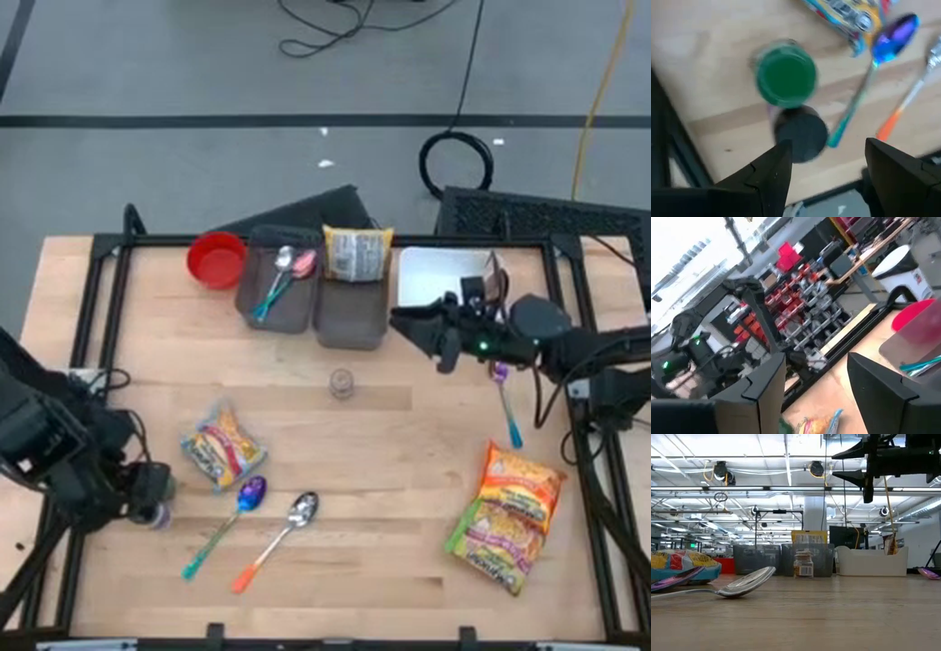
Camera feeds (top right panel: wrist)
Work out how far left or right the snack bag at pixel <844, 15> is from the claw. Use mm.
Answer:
Should be 24 mm right.
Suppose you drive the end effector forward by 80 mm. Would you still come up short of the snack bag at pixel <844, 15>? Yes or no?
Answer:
Yes
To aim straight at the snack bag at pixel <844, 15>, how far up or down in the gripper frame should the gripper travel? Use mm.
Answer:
A correction of 79 mm up.
